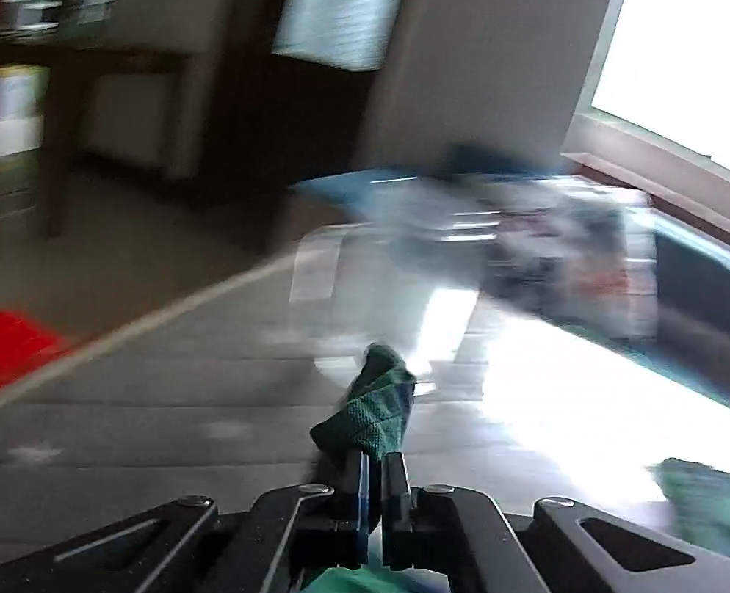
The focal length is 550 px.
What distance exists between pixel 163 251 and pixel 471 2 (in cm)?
161.3

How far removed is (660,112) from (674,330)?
1257mm

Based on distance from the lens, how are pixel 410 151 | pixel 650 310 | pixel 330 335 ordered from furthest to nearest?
pixel 410 151 > pixel 650 310 > pixel 330 335

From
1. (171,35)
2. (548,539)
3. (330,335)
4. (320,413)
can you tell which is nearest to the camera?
(548,539)

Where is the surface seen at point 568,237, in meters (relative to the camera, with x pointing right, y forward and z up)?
(0.622, 1.592, 0.187)

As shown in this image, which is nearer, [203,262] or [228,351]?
[228,351]

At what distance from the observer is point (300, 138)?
251.4cm

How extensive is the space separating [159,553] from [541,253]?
1594mm

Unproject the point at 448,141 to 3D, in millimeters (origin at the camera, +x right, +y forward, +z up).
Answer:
(322, 2061, 610)

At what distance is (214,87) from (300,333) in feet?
7.60

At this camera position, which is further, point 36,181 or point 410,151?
point 36,181

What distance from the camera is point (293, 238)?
4.782 ft

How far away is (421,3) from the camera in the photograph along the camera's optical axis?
1.94 meters

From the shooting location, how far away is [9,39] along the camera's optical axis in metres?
1.86

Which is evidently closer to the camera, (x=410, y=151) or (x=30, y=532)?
(x=30, y=532)

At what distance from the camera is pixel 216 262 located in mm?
2229

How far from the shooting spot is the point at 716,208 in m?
2.19

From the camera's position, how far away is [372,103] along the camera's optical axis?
7.046ft

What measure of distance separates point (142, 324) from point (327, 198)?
3.363 feet

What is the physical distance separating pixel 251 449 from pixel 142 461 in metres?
0.07

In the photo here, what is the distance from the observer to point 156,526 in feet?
0.28

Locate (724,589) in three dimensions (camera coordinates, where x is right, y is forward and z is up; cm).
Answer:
(4.7, 5.2, -3.7)

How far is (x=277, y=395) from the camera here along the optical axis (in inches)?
14.68
